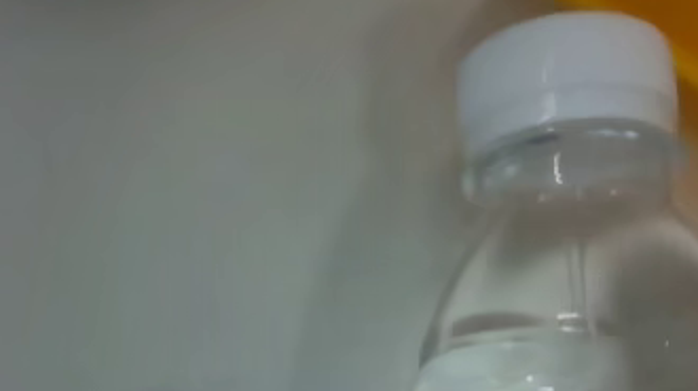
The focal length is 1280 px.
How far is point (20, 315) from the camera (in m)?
0.213
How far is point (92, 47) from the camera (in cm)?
22.6
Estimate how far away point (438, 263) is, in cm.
21.5
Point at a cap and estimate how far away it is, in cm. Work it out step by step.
Position in the image: (572, 66)
Opposite edges: (459, 92), (673, 64)
Apparent size = √((673 − 459)² + (92 − 64)²) = 216 px
True size ≈ 3.0 cm
Distance from the camera = focal length × true size / apparent size = 1280 × 3.0 / 216 = 17.8 cm
